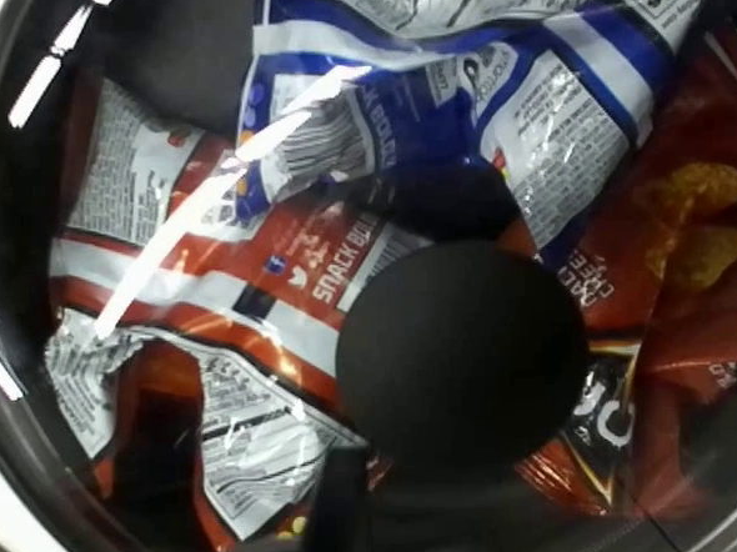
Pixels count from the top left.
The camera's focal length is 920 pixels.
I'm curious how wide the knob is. ~6.1 cm
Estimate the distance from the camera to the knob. ~21.5 cm
